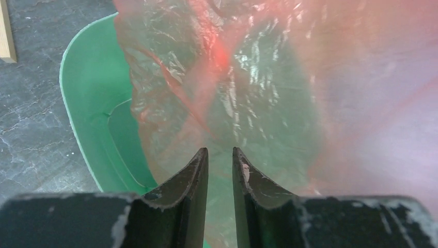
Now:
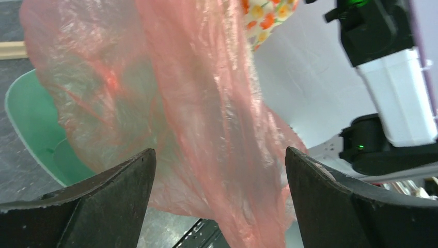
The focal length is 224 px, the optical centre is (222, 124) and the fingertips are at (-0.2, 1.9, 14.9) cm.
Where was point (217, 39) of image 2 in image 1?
out of view
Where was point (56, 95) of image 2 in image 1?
[137, 64]
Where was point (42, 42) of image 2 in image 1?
out of view
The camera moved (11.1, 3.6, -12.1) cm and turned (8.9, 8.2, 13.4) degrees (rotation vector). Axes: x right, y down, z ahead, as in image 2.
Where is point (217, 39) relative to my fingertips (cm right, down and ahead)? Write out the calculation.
Match in image 1: out of view, so can't triangulate
Depth by eye ≈ 15.9 cm
Right of the camera = (x - centre x) · depth / focal length = (217 - 222) · 15.9 / 224 = -0.4 cm
Down from the camera = (y - centre y) · depth / focal length = (39 - 124) · 15.9 / 224 = -6.0 cm
From the fingertips = (right, down, depth) - fingertips = (-0.4, -6.0, 15.9) - (-0.2, 1.9, 14.9) = (-0.2, -7.9, 1.0) cm
If I closed now, would that point be between the fingertips? no
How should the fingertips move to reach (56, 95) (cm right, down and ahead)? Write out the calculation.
Match in image 1: (137, 64)
Lens distortion: too large to triangulate
Depth by eye ≈ 27.1 cm
Right of the camera ≈ -20.4 cm
Down from the camera ≈ -3.6 cm
From the fingertips = (right, down, depth) - fingertips = (-20.4, -3.6, 27.1) - (-0.2, 1.9, 14.9) = (-20.2, -5.5, 12.2) cm
If I closed now, would that point be between the fingertips? no
